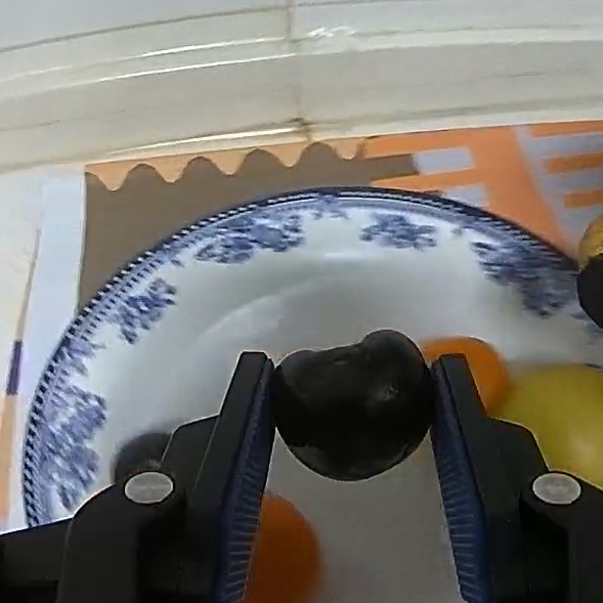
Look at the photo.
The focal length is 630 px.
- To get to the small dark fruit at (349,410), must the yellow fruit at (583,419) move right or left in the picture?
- left
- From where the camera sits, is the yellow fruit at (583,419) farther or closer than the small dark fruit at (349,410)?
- farther
